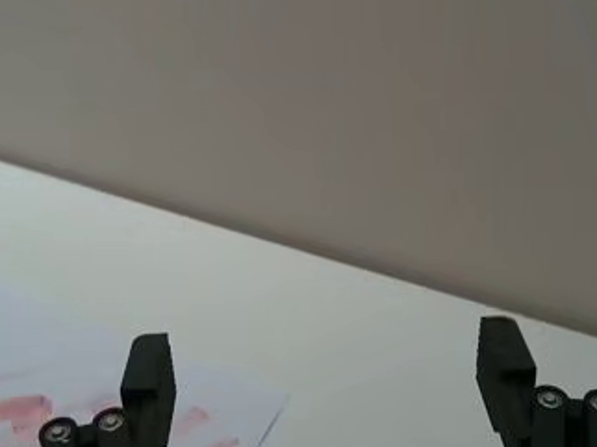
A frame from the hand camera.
Input: How far is the surface at (444,89) from where the picture was taken (centimeters)?
Output: Roughly 41.8cm from the viewpoint.
Input: What distance separates the surface at (414,310) from the surface at (301,52) (centimeters)?
Output: They're about 16.7cm apart.
Input: Which one is closer to the lens, the surface at (308,358) or the surface at (63,236), in this image?
Output: The surface at (308,358) is nearer the lens.
Input: Can you estimate how far the surface at (516,178) is from the surface at (308,358) (centimeters)?
Output: Just about 16.1cm.
Input: Estimate the distance between the camera and the surface at (212,54). Answer in centimeters.
Output: The depth is 45.6cm.
Input: Depth to the surface at (301,52), please. Answer in centimeters.
Output: It's about 43.6cm away.
Input: Give an estimate of the distance between the surface at (212,54) and the surface at (444,89). Answer in centimeters.
Output: Roughly 14.7cm.
